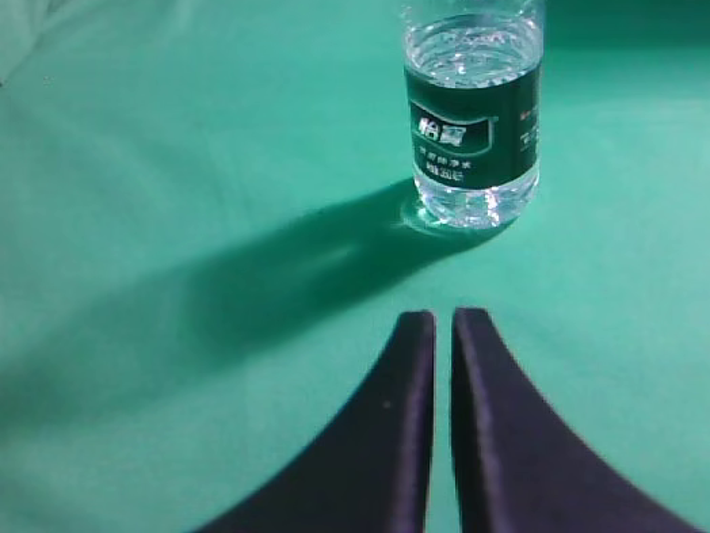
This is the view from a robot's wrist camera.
**How far off are the gripper fingertips from the green cloth located at <178, 153> in metres?**
0.313 m

